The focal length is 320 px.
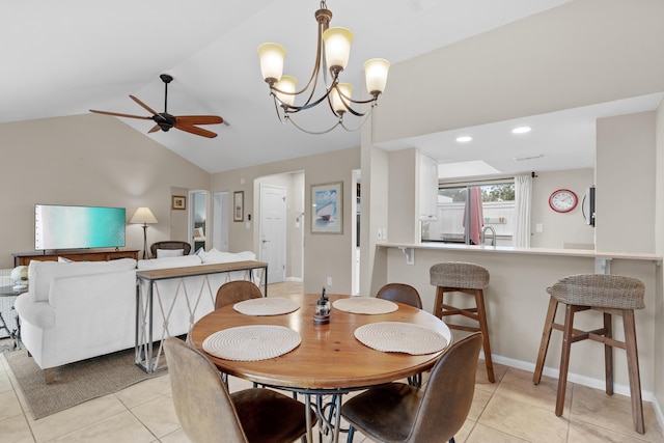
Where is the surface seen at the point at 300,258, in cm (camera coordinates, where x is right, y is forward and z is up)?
(-67, 683, -79)

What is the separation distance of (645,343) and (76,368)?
13.7 feet

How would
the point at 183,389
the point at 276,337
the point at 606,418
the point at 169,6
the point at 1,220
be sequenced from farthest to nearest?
the point at 1,220 → the point at 169,6 → the point at 606,418 → the point at 276,337 → the point at 183,389

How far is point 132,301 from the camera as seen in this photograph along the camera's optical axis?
271 cm

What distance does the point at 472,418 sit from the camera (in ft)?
6.43

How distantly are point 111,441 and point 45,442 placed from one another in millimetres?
346

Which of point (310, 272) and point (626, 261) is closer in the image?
point (626, 261)

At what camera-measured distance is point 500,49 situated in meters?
2.37

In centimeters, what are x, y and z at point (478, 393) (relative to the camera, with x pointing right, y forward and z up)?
(102, 224, -120)

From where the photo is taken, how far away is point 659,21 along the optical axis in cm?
187

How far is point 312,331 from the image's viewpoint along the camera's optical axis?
1410mm

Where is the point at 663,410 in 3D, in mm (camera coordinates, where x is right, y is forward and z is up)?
(1922, 1866, -1095)

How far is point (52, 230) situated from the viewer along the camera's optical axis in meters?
4.94

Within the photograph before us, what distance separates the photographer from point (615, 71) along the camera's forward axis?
1988 mm

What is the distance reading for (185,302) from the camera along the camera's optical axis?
2990mm

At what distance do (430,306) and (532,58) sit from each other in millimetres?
2128

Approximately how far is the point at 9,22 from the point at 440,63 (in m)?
2.98

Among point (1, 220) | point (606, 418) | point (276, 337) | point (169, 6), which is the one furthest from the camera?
point (1, 220)

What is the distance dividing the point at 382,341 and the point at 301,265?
563cm

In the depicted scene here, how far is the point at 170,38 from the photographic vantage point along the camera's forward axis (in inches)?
118

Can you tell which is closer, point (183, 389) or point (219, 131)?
point (183, 389)

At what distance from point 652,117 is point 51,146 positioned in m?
7.20

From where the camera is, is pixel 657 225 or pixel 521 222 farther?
pixel 521 222
